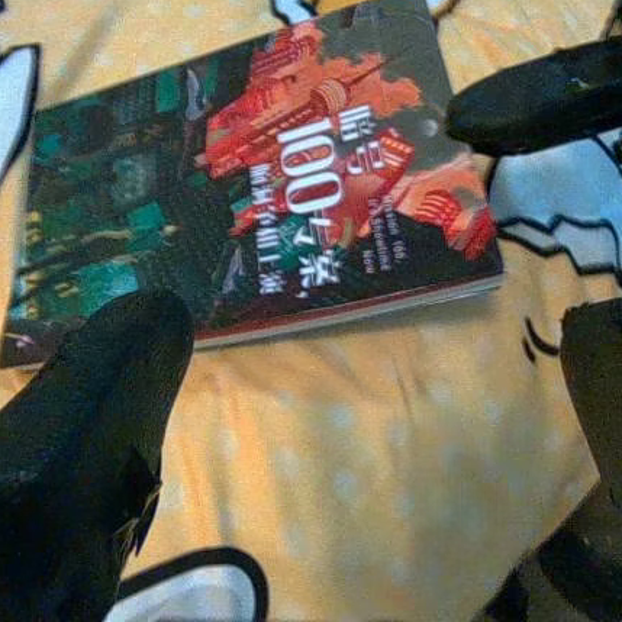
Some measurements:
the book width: 19 centimeters.
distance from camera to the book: 26 centimeters.
